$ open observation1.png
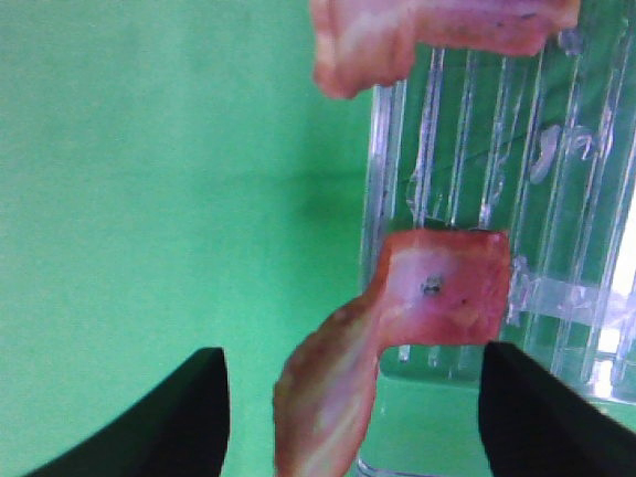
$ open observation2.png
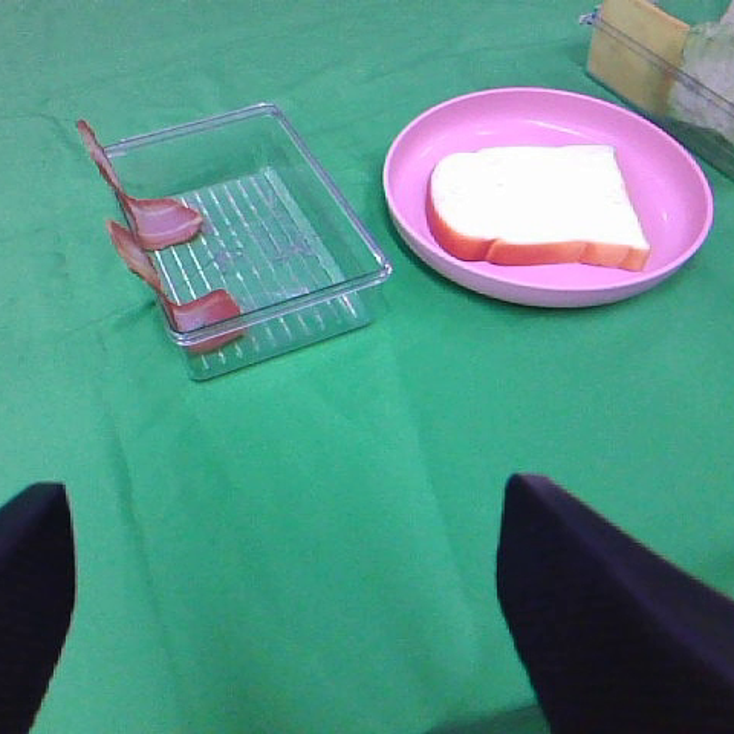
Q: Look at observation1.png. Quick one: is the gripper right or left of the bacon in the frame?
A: Left.
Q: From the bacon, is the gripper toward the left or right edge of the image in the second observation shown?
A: Right.
